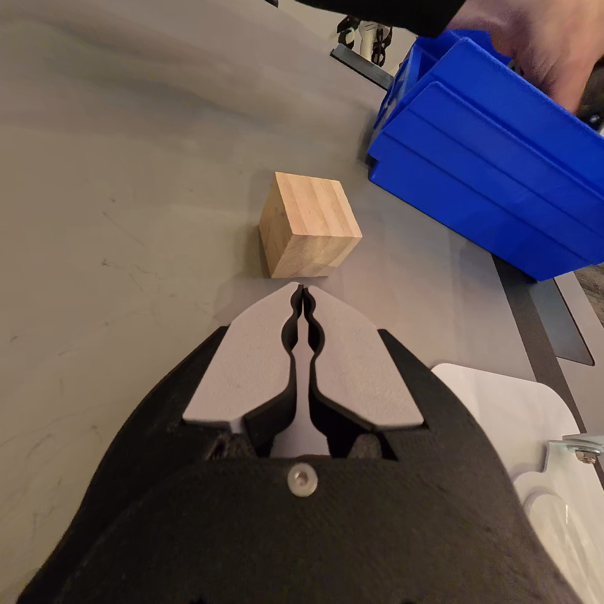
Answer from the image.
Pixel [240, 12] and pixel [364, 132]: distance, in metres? Around 0.254 m.
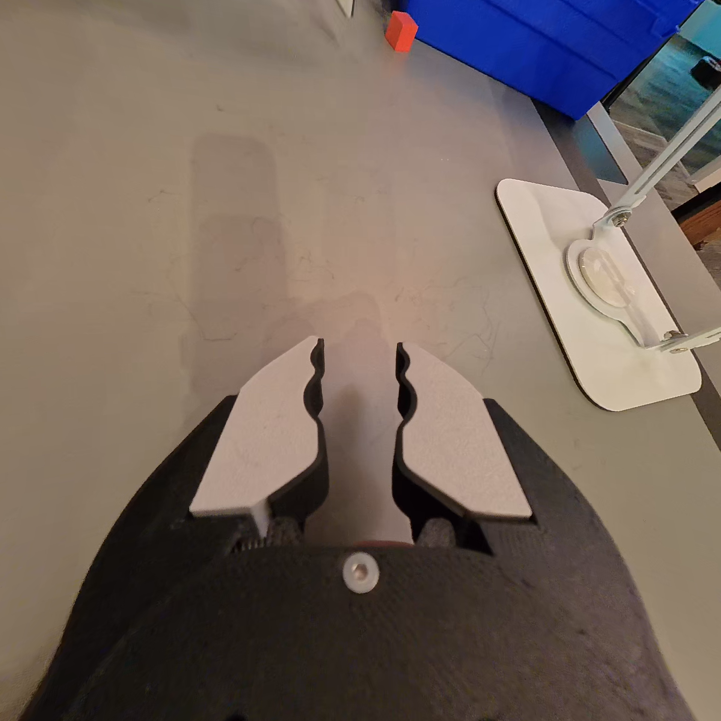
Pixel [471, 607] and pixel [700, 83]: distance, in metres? Around 7.392 m.
